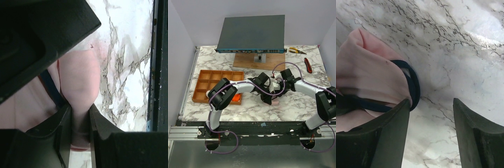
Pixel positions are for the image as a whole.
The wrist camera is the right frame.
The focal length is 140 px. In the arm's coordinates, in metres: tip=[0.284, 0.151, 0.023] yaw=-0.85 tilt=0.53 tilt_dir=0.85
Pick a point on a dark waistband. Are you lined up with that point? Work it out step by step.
Dark waistband: pixel (413, 86)
Spot straight below the gripper: (432, 97)
Gap right in the picture: about -0.018 m
Gap up in the picture: about 0.016 m
Picture right, in the arm's axes = (cos(yaw), sin(yaw)) = (cos(-0.85), sin(-0.85)) = (0.660, -0.751)
Picture up, in the arm's axes = (-sin(yaw), cos(yaw)) = (0.751, 0.660)
Move = gap right * picture right + gap up * picture up = -0.018 * (0.660, -0.751) + 0.016 * (0.751, 0.660) = (0.000, 0.024) m
Target = tip + move = (0.284, 0.151) + (0.000, 0.024) = (0.284, 0.175) m
Distance to move = sqrt(0.000^2 + 0.024^2) = 0.024 m
Lined up (within 0.02 m)? 0.024 >= 0.02, so no
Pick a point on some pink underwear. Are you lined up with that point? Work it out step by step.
Pink underwear: pixel (364, 73)
Spot straight below the gripper: (432, 97)
Gap right in the picture: about -0.066 m
Gap up in the picture: about 0.033 m
Picture right, in the arm's axes = (cos(yaw), sin(yaw)) = (cos(-0.85), sin(-0.85)) = (0.660, -0.751)
Picture up, in the arm's axes = (-sin(yaw), cos(yaw)) = (0.751, 0.660)
Move = gap right * picture right + gap up * picture up = -0.066 * (0.660, -0.751) + 0.033 * (0.751, 0.660) = (-0.019, 0.071) m
Target = tip + move = (0.284, 0.151) + (-0.019, 0.071) = (0.265, 0.222) m
Distance to move = sqrt((-0.019)^2 + 0.071^2) = 0.073 m
Lined up (within 0.02 m)? 0.073 >= 0.02, so no
